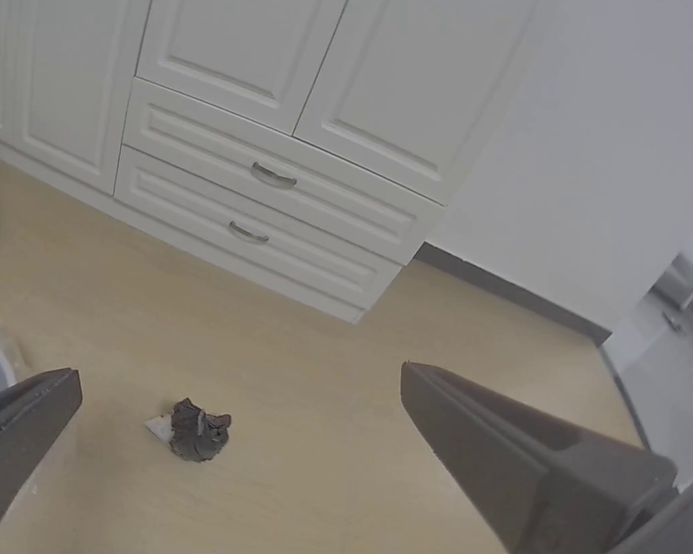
Is the surface at (350,100) in front of the surface at (376,389), as seen from the camera? Return a boolean.
True
i need the depth for the surface at (291,374)
Give it in millimeters.
847 mm.
Estimate how far from the lens the surface at (161,464) is. Give it in millimeters.
545 mm.
How far back from the lens is the surface at (520,102)? Give it in millimeters.
1189 mm.
Compute the depth of the surface at (312,505) in camera coordinates. Give it in millimeters.
651 mm.
Tell me the distance from the viewpoint to the surface at (281,84). Give it in millimeters.
646 mm.
